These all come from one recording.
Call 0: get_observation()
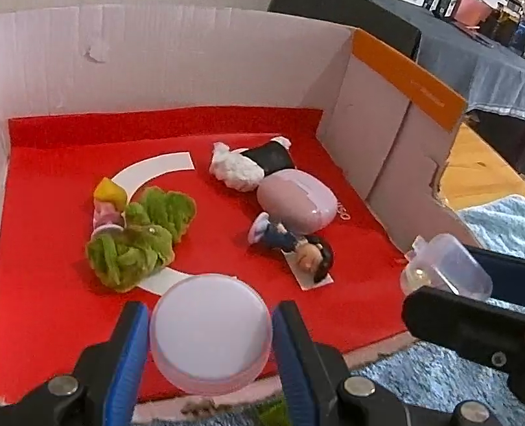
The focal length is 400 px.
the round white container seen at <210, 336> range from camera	4in
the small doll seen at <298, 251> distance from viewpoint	9in
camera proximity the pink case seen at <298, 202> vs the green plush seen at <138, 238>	the green plush
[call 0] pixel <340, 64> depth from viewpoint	12in
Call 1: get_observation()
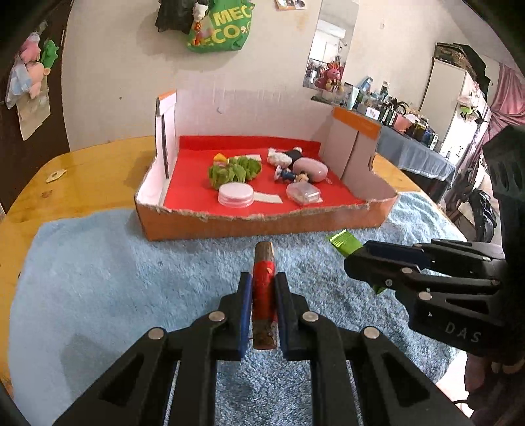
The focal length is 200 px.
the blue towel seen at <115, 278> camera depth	5in
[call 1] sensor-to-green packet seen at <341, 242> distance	6in
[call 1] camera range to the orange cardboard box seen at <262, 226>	7in
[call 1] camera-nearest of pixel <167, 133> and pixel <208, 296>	pixel <208, 296>
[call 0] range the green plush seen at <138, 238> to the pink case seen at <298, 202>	4in
